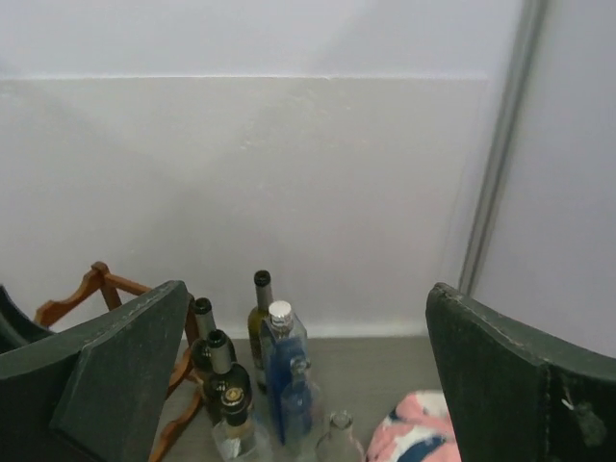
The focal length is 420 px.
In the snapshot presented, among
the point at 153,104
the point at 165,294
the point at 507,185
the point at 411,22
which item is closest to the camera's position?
the point at 165,294

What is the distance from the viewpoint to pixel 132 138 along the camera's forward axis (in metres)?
0.745

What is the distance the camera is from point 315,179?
784mm

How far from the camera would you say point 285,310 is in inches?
23.68

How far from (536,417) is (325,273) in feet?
2.735

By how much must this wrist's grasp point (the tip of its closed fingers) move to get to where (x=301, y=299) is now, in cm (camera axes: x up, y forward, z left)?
(-13.7, 79.8, 1.2)

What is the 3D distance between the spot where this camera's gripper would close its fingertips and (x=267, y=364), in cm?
55.8

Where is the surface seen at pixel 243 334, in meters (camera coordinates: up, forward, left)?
(-0.238, 0.955, 0.147)

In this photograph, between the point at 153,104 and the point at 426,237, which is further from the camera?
the point at 426,237

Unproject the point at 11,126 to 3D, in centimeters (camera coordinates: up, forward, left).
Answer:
(18.5, 73.6, 52.7)

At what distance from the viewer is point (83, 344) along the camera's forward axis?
86mm

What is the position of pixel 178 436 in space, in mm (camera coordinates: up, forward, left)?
(-375, 752, 236)

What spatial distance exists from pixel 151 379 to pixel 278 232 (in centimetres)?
73.4

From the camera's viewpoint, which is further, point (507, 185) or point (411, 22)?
point (507, 185)

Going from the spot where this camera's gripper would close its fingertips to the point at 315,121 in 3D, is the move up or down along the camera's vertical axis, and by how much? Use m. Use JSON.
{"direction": "up", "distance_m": 0.209}

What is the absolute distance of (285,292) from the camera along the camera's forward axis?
3.072 feet

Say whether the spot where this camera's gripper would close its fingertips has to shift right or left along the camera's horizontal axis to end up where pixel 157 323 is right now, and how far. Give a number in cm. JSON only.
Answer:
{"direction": "left", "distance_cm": 4.2}

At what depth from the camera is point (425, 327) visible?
3.220 ft

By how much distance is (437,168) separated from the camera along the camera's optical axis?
76.4 cm

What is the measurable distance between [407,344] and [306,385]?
1.335ft

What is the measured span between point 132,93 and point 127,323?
0.697 metres

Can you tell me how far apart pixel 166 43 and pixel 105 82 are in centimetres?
12.7

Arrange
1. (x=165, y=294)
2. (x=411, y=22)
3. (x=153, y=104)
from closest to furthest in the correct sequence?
(x=165, y=294)
(x=411, y=22)
(x=153, y=104)

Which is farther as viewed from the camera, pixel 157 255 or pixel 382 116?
pixel 157 255

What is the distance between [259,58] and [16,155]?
1.611 feet

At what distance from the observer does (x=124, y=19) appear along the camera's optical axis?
63.9cm

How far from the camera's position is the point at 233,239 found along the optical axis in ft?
2.828
